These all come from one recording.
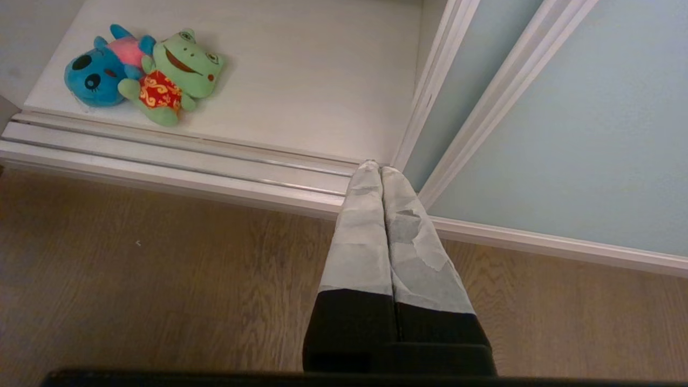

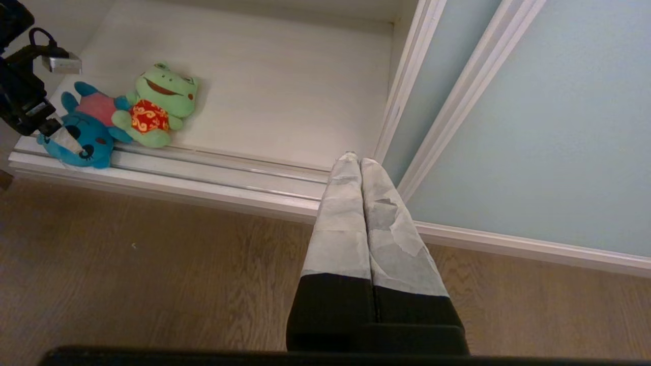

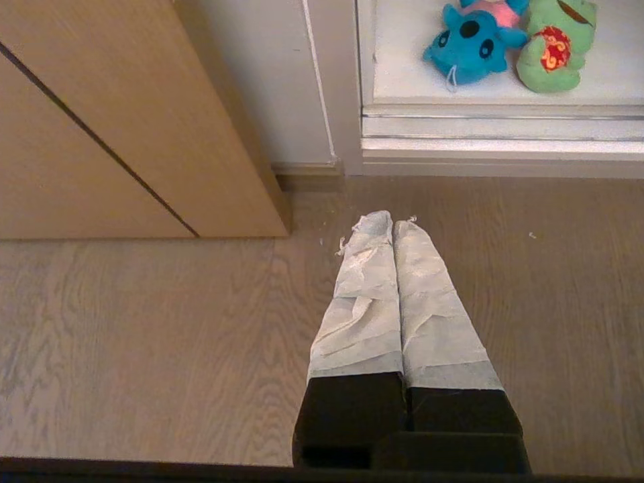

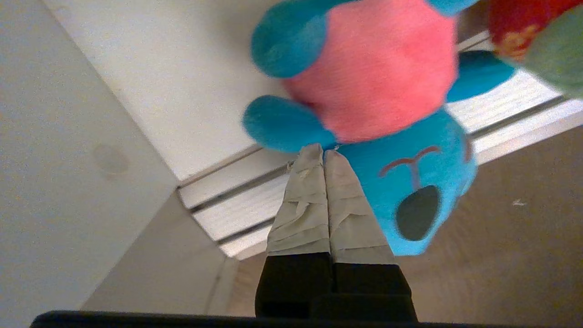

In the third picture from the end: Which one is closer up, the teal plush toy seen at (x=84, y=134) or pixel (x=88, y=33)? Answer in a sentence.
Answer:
Pretty sure it's the teal plush toy seen at (x=84, y=134).
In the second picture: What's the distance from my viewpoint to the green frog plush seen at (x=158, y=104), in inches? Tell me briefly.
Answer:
27.9 in.
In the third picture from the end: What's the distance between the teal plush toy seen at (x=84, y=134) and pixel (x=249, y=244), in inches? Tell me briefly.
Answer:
Straight line: 16.4 in.
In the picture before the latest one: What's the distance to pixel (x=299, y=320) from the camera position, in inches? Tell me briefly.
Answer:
Roughly 29.1 in.
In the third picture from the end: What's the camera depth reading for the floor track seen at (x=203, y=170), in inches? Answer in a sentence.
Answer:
The floor track seen at (x=203, y=170) sits about 29.3 in away.
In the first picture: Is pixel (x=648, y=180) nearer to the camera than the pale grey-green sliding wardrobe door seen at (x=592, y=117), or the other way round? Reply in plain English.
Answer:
Should be the pale grey-green sliding wardrobe door seen at (x=592, y=117).
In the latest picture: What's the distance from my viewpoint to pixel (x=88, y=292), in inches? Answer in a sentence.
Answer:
The camera is 6.3 in from pixel (x=88, y=292).
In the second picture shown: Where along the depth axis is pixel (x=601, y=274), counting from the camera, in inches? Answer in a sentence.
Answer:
The depth is 31.2 in.
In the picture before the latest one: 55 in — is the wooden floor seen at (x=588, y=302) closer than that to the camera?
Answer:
Yes
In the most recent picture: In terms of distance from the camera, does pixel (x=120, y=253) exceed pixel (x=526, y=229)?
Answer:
No
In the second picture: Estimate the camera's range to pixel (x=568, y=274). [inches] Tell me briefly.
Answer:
About 31.0 in from the camera.
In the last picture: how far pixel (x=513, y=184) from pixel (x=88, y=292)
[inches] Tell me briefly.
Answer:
Looks like 18.2 in.
